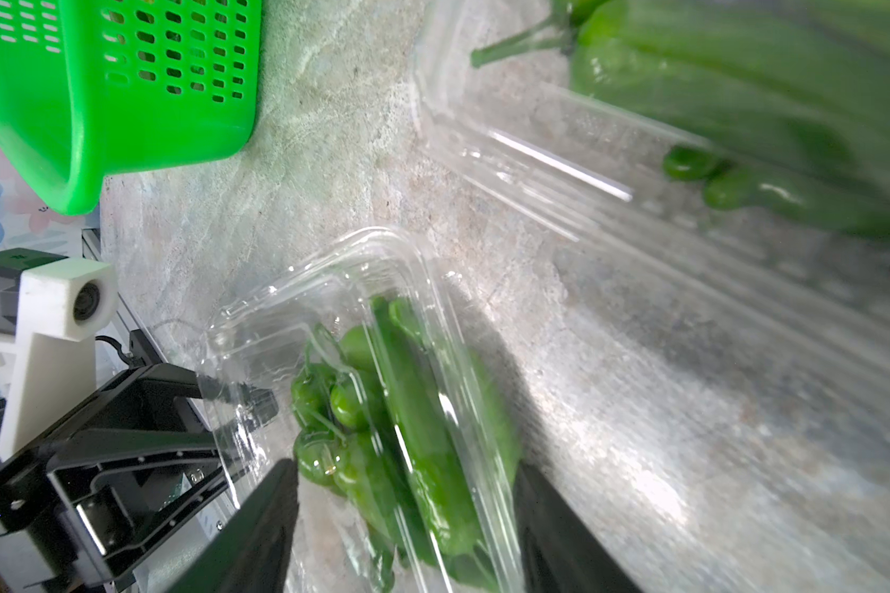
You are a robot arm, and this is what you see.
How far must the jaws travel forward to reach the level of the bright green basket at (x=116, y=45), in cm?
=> Looks like 10.9 cm.
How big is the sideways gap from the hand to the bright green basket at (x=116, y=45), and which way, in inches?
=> Probably 4.9 in left.
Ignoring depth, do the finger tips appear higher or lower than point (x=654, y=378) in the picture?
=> The finger tips are lower in the picture.
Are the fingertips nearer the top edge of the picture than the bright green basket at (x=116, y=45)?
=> No.
